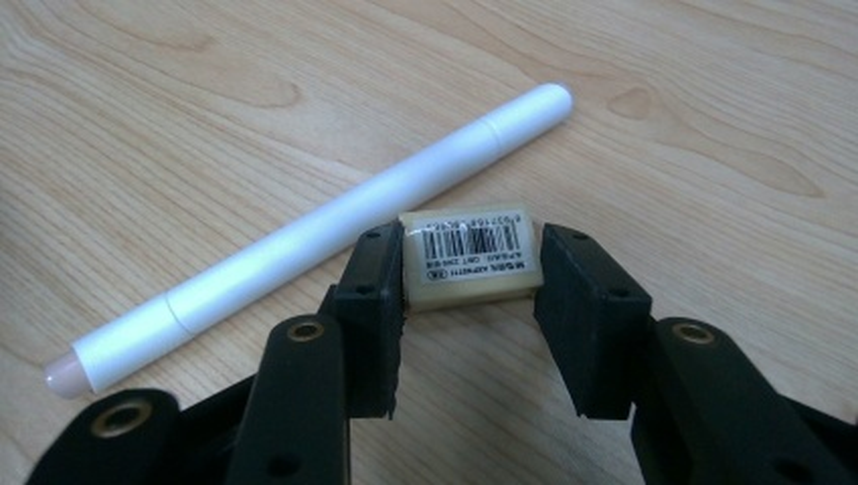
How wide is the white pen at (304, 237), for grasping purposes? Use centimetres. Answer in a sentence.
The real width of the white pen at (304, 237) is roughly 1.2 centimetres.
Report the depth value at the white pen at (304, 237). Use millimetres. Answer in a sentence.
The distance from the camera to the white pen at (304, 237) is 108 millimetres.
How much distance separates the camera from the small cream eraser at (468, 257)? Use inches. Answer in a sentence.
Relative to the camera, the small cream eraser at (468, 257) sits at a depth of 4.1 inches.
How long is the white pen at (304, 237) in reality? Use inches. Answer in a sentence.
At full length, the white pen at (304, 237) measures close to 5.7 inches.
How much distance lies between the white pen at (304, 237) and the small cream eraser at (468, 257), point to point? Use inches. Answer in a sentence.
The Euclidean distance from the white pen at (304, 237) to the small cream eraser at (468, 257) measures 1.6 inches.
